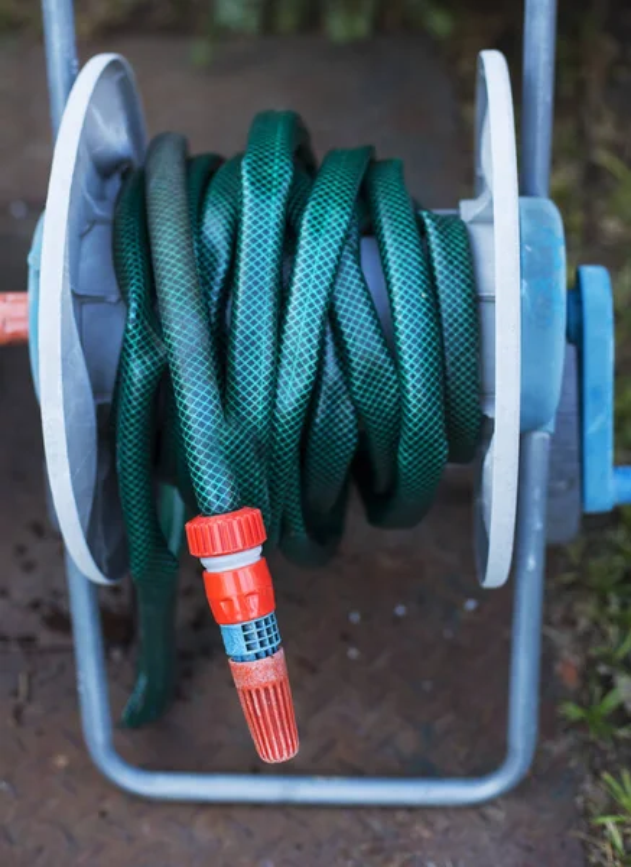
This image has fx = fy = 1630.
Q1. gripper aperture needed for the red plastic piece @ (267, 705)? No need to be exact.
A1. 2 cm

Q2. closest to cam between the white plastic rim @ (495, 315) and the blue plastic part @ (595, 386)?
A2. the white plastic rim

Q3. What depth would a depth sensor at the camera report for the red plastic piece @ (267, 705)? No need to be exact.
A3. 70 cm

